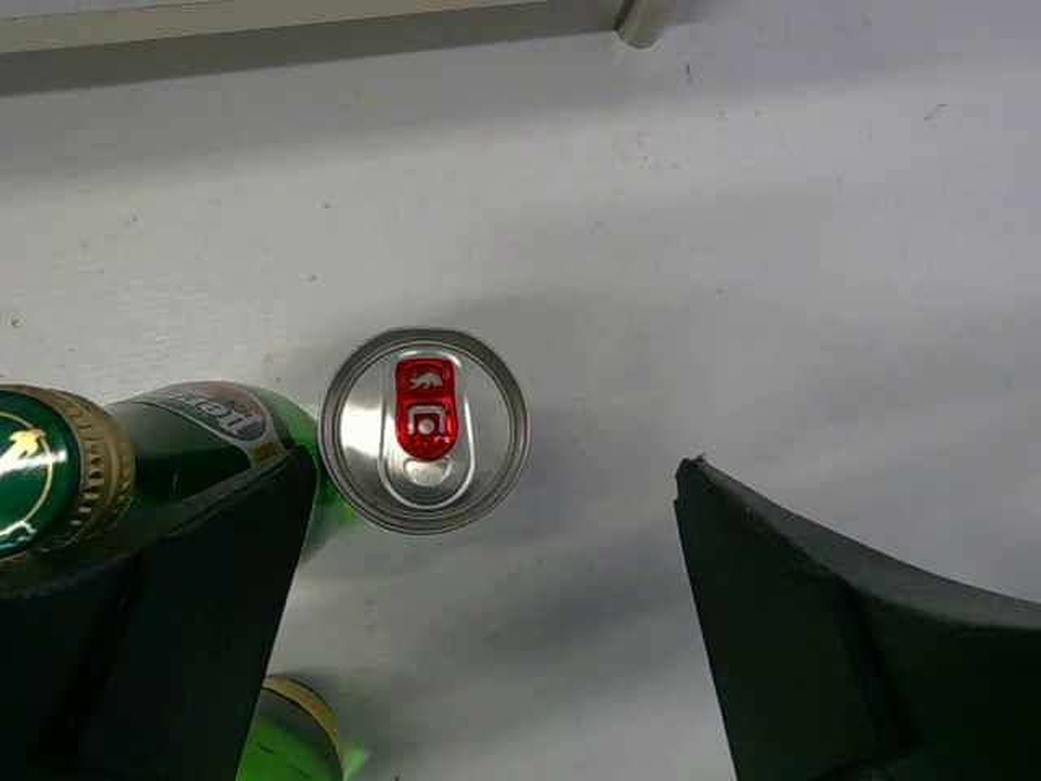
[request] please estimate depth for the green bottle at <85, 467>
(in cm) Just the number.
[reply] 9.5
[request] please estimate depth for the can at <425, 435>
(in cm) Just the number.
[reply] 15.4
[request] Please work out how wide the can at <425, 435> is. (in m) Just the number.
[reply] 0.051
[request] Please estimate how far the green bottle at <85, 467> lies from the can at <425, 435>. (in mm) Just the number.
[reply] 73
